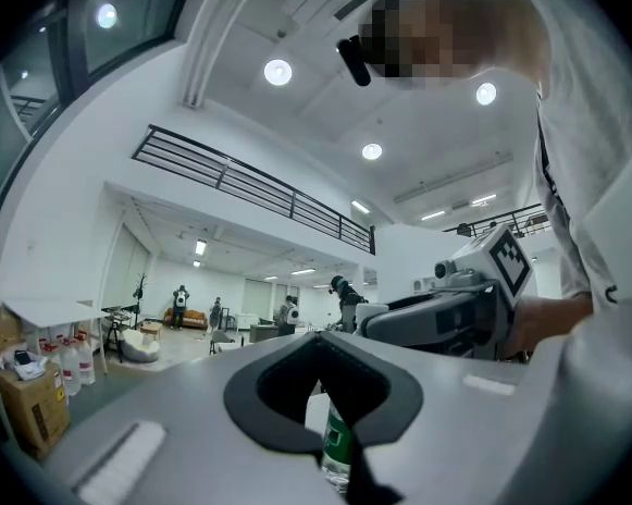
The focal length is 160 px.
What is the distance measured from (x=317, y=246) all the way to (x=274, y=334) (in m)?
3.406

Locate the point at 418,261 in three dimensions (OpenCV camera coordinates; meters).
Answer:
(2.799, 0.259, 4.062)

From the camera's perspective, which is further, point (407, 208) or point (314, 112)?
point (407, 208)

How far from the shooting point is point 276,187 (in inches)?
134.61

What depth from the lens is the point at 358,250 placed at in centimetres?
471.1

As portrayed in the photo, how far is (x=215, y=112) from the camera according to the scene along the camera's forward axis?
8.837ft

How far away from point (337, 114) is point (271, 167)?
2.409 meters

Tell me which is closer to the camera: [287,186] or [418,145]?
[287,186]

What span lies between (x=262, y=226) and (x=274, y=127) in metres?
2.654

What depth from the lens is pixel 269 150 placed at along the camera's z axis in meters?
3.542

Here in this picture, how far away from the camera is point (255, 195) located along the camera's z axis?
2901 millimetres

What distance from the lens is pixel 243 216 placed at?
101.90 inches

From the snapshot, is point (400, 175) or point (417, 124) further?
point (400, 175)

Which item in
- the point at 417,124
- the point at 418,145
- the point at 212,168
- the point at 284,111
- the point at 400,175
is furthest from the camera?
the point at 400,175

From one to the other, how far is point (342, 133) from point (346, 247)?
340.0cm

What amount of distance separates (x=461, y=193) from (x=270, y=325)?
9.248 metres

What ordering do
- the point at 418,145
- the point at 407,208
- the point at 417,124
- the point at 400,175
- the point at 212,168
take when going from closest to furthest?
the point at 212,168, the point at 417,124, the point at 418,145, the point at 400,175, the point at 407,208

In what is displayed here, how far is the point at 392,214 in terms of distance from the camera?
678.6cm

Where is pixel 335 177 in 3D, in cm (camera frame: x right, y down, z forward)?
(62.3, -238.4, 494.0)

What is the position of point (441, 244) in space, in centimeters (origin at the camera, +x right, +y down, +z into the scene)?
(328.1, -20.8, 368.8)

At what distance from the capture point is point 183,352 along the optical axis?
2.980 meters

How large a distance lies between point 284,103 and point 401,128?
3355 mm

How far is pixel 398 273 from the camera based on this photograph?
14.431 feet
